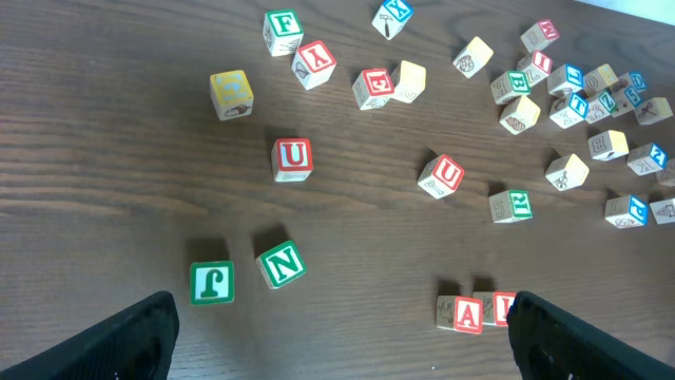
- the red-edged block at (291, 152) distance from the cube at (280, 263): 9.5 centimetres
- breadth of the cube at (280, 263): 3.3 centimetres
- estimated width of the red-edged block at (291, 152): 3.5 centimetres
